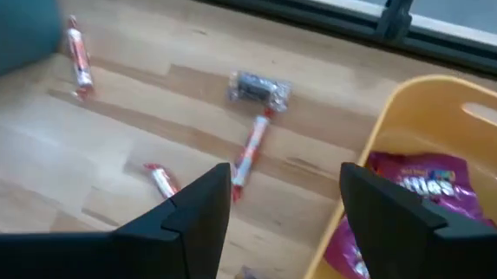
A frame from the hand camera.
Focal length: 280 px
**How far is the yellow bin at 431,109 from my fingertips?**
Estimated at 145 mm.

